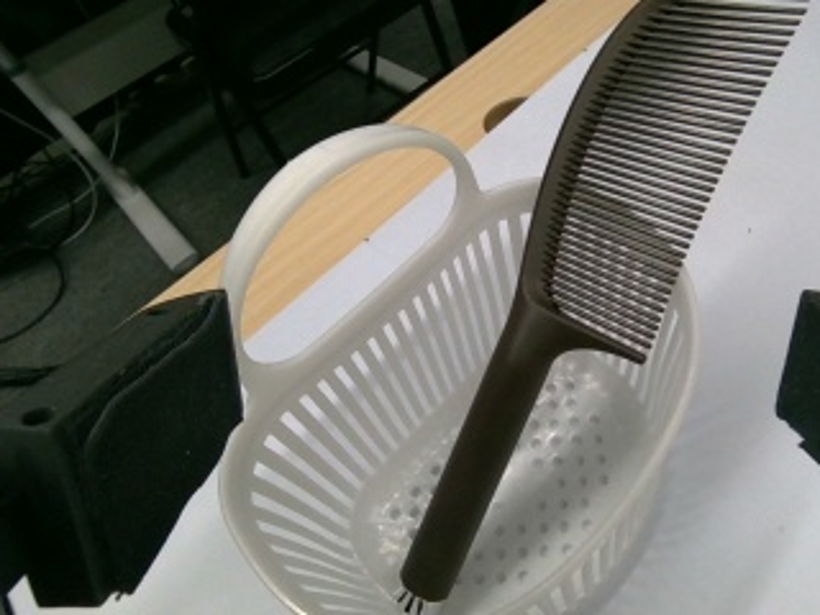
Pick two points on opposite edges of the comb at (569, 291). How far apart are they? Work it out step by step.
Actual size ≈ 4.3 cm
Endpoints: (521, 270), (654, 330)
Apparent size = √((654 − 521)² + (330 − 270)²) = 146 px
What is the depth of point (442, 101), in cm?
40.7
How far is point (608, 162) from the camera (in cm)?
15.4
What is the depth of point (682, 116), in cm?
14.4
